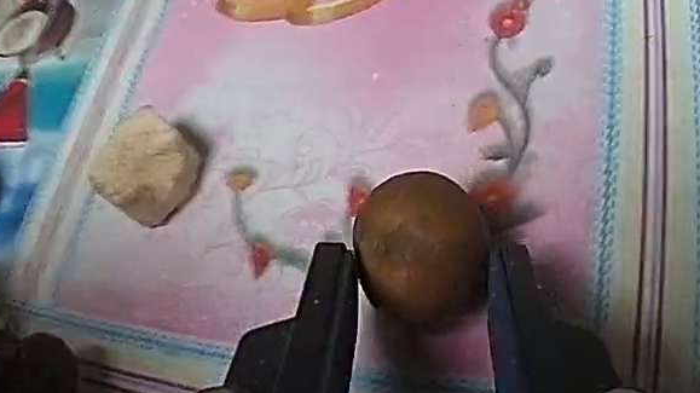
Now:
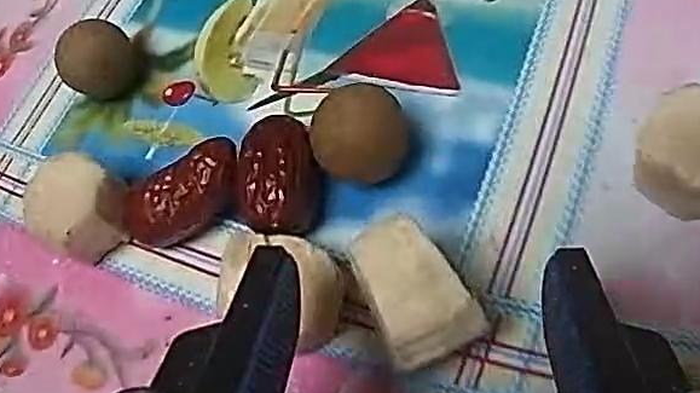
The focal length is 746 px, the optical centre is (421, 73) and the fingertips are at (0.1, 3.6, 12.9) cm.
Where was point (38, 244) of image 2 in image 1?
out of view
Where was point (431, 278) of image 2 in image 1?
out of view
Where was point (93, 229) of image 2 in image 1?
out of view
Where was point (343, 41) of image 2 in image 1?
out of view
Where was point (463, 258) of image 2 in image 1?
[5, 277]
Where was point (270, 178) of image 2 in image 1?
out of view
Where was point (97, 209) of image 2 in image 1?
out of view
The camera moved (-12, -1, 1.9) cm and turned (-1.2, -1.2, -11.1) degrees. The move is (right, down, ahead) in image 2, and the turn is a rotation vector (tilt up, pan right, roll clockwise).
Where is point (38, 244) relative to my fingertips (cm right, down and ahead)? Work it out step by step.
Match in image 1: out of view, so can't triangulate
Depth ≈ 17.1 cm
Right of the camera ≈ -9.9 cm
Down from the camera ≈ 4.4 cm
From the fingertips = (right, down, depth) - fingertips = (-9.9, 4.4, 17.1) - (0.1, 3.6, 12.9) = (-10.0, 0.8, 4.2) cm
Between the fingers? no
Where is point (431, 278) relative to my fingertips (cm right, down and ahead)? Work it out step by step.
Match in image 1: out of view, so can't triangulate
Depth ≈ 12.5 cm
Right of the camera = (x - centre x) × depth / focal length = (431 - 421) × 12.5 / 746 = 0.2 cm
Down from the camera = (y - centre y) × depth / focal length = (278 - 73) × 12.5 / 746 = 3.4 cm
From the fingertips = (right, down, depth) - fingertips = (0.2, 3.4, 12.5) - (0.1, 3.6, 12.9) = (0.1, -0.2, -0.4) cm
Between the fingers? yes
